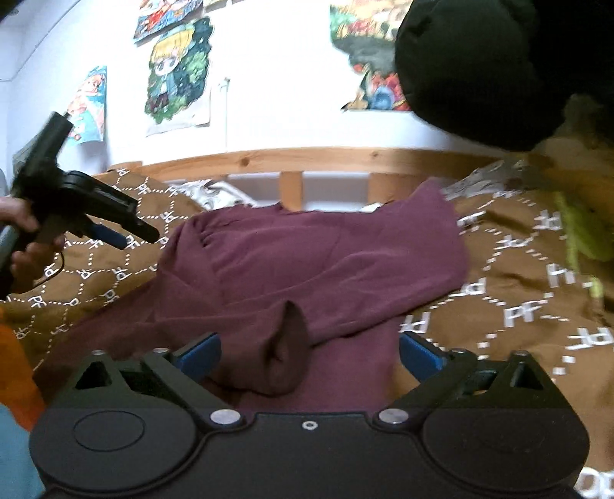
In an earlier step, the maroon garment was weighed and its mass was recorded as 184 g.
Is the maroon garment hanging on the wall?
No, the maroon garment is lying on the bed.
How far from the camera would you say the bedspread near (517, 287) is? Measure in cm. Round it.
roughly 21 centimetres
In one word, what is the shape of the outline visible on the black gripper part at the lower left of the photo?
Round
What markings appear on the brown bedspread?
White letter-like characters and lines
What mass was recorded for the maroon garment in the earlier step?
The recorded mass of the maroon garment was 184 g.
